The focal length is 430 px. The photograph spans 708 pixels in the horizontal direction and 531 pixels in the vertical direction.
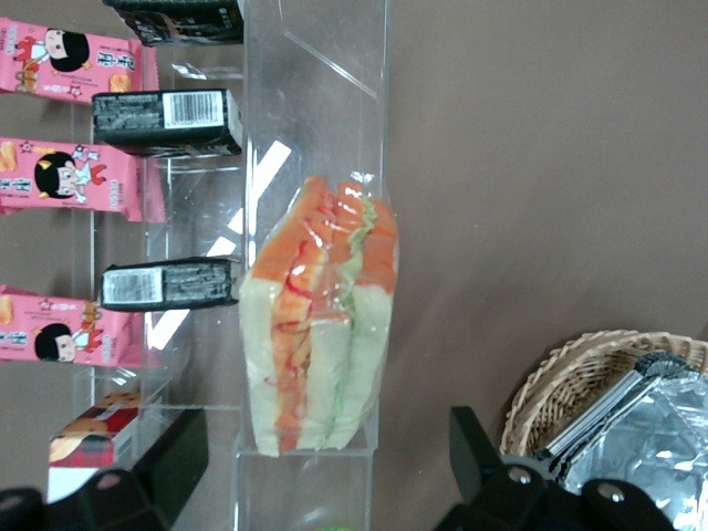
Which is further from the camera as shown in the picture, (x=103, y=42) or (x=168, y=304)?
(x=103, y=42)

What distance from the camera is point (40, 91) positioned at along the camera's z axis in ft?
0.982

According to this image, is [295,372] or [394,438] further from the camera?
[394,438]

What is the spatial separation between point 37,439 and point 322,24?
1.382 feet

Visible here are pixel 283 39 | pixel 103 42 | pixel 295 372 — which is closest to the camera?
pixel 295 372

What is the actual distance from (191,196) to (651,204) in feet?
1.368

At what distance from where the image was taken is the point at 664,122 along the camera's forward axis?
39.0 centimetres

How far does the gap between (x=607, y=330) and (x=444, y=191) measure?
0.666 feet

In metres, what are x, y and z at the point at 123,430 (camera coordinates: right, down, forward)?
(-0.161, 0.112, 0.288)

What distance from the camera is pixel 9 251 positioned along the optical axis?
0.369 m

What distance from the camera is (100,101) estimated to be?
9.00 inches

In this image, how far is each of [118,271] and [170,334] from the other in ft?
0.412

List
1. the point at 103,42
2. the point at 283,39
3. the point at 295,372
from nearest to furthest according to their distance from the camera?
the point at 295,372
the point at 283,39
the point at 103,42

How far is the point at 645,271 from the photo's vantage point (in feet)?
1.301

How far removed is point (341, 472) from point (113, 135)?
22.7cm

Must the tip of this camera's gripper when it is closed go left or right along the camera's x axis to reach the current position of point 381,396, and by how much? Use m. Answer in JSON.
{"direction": "right", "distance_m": 0.030}

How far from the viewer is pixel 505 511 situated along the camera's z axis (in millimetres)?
83

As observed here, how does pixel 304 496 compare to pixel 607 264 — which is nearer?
pixel 304 496

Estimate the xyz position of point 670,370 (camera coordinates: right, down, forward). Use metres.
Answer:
(0.239, 0.080, 0.324)

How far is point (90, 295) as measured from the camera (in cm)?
37.4

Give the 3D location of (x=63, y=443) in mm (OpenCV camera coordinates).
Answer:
(-190, 114, 272)

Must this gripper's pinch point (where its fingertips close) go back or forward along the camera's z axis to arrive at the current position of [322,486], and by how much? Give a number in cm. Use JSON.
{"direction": "forward", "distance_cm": 8.7}

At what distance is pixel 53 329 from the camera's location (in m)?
0.309

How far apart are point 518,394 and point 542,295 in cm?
9.4

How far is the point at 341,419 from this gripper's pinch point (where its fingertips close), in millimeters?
42

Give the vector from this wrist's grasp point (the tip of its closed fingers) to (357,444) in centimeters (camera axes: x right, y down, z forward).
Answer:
(0.9, 4.8, 8.7)

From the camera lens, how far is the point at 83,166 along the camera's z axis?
0.994 feet
